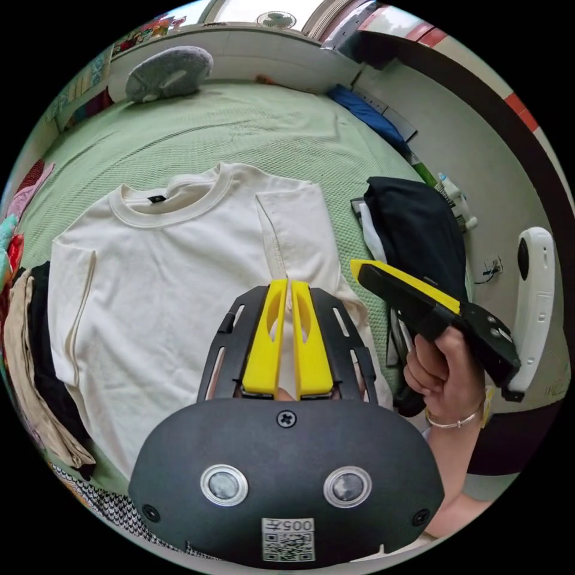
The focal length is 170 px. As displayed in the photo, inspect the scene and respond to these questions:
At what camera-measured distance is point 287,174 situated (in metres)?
0.33

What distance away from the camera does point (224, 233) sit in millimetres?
256

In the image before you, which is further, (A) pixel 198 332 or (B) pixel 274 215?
(B) pixel 274 215

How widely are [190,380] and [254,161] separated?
1.441 ft

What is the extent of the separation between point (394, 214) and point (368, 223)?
0.06 metres

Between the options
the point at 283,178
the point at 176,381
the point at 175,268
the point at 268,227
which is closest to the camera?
the point at 176,381

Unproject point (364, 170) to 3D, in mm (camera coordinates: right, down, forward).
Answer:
(250, -406, 447)

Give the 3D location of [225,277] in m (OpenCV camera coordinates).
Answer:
(-0.096, -0.021, 0.238)

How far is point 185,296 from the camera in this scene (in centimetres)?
21.2

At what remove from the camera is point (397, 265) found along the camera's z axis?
26.9 cm

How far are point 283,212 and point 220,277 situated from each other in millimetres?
159

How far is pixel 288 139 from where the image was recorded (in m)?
0.37

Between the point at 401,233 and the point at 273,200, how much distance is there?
9.68 inches

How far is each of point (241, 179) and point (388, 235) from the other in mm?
309

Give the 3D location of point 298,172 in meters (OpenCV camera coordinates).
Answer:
(0.020, -0.284, 0.345)

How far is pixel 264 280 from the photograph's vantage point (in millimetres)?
255

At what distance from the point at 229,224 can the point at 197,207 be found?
0.07 metres

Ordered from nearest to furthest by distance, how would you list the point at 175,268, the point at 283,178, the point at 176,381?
the point at 176,381
the point at 175,268
the point at 283,178

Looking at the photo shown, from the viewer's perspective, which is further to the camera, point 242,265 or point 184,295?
point 242,265

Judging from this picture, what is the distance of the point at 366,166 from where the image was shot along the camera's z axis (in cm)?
46.6

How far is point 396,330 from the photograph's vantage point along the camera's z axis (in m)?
0.28

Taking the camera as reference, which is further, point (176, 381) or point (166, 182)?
point (166, 182)

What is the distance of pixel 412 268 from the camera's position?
24.9 cm
